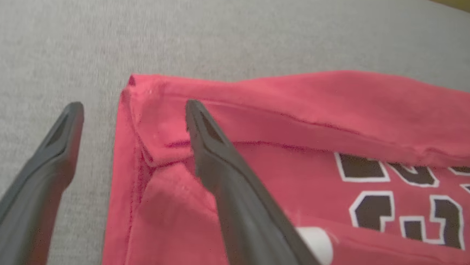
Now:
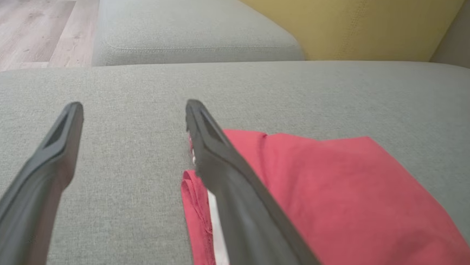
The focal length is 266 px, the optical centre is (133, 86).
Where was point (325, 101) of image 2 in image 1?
[417, 39]
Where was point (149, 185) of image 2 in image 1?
hidden
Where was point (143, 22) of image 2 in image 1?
out of view
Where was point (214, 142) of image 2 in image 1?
on the gripper
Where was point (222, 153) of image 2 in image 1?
on the gripper
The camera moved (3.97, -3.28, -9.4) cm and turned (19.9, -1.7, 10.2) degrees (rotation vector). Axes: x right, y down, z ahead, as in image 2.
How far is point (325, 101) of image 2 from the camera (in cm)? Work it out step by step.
Same point in image 1: (417, 39)
Lens distortion: too large to triangulate
Depth ≈ 37.0 cm
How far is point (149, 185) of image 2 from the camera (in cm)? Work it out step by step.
Same point in image 1: hidden, so can't triangulate
Depth ≈ 25.8 cm
